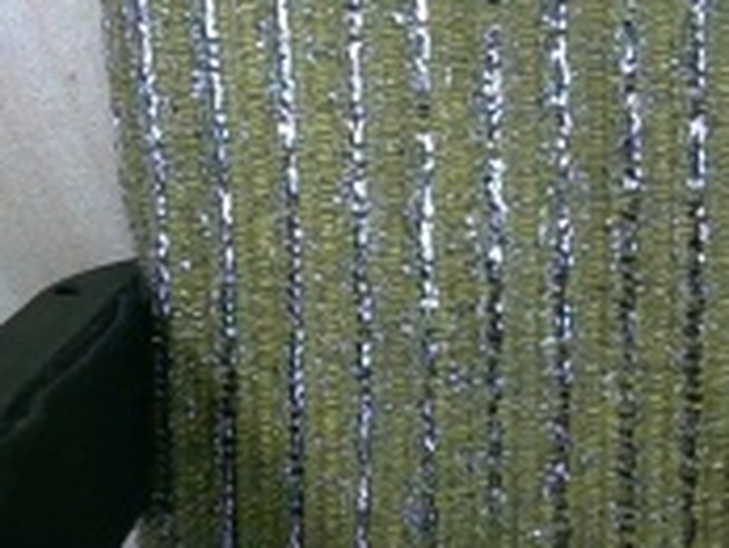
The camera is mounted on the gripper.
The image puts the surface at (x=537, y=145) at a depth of 7.7 cm.
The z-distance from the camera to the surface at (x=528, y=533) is 8.2 cm.
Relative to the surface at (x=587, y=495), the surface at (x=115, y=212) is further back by 2.4 cm.
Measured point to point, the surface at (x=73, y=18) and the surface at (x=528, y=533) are 7.2 cm apart.
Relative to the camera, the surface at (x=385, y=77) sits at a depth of 7.9 cm.
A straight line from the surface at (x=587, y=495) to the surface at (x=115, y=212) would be 5.9 cm long.
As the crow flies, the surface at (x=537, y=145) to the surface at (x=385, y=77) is 1.4 cm.
